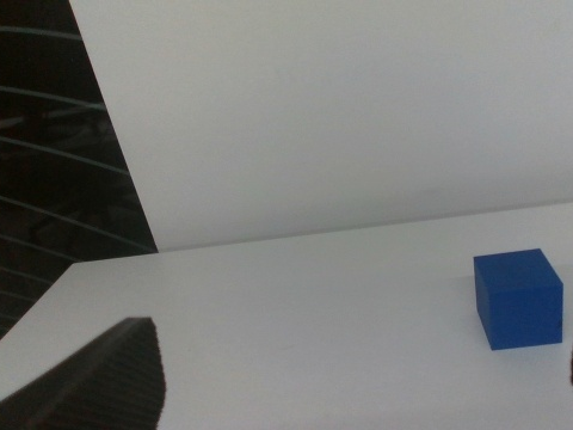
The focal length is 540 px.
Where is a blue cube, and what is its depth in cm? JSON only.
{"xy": [518, 300], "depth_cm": 37.1}
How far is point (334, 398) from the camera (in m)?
0.372
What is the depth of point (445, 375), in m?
0.376
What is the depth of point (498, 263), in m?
0.398
